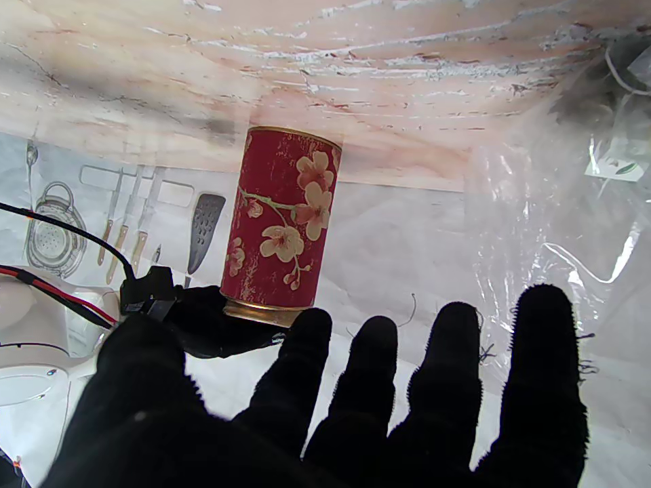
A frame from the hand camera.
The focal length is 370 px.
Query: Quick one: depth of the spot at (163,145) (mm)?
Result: 594
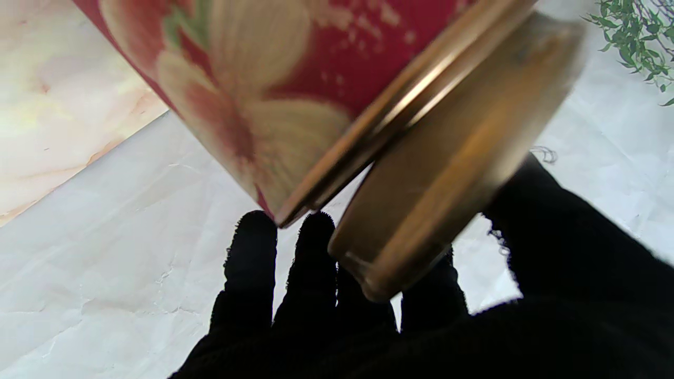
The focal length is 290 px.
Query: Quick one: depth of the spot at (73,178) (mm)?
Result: 258
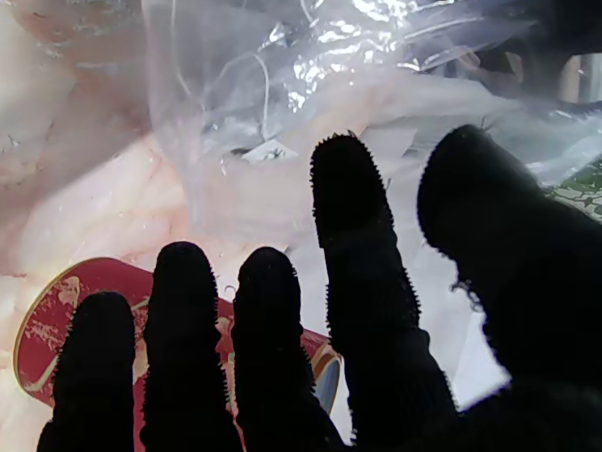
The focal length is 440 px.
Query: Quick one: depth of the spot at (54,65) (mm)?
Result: 235
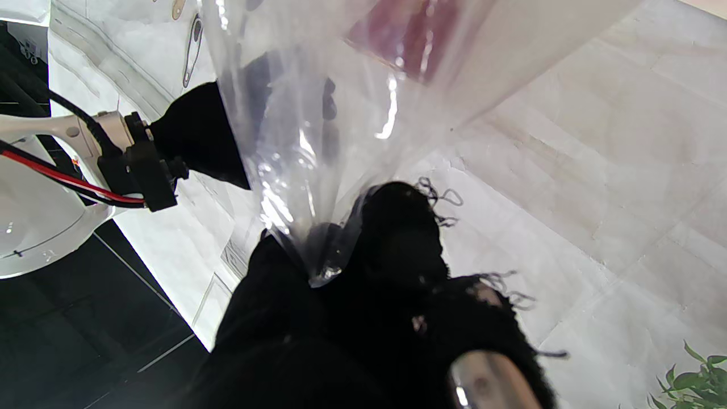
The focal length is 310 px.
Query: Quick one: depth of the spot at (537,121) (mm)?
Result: 367
